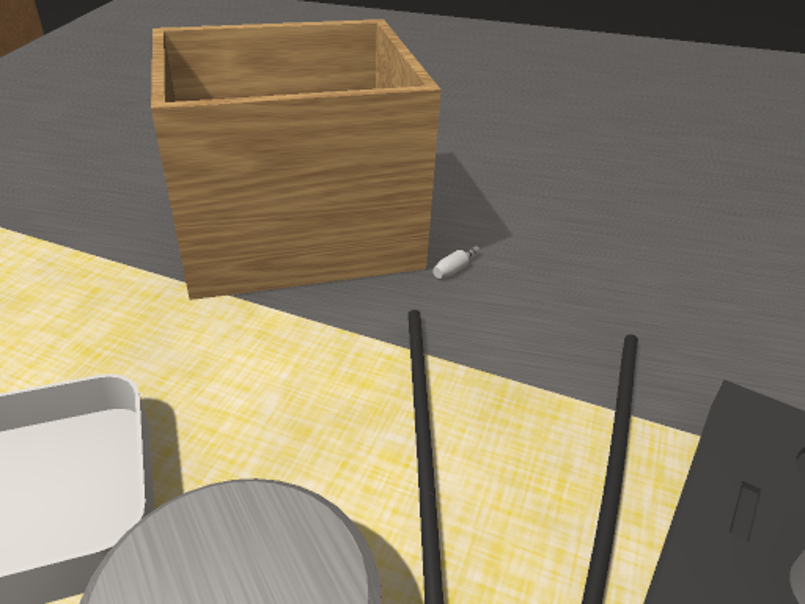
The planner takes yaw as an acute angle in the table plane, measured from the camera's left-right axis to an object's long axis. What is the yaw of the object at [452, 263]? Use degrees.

46

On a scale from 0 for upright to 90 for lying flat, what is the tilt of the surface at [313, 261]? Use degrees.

0

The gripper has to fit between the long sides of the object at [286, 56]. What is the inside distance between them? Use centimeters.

9.5

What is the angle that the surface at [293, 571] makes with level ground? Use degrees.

0

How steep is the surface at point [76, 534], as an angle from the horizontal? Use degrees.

0

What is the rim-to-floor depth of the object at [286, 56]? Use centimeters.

9.6

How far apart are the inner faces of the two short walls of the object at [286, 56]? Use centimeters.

11.5

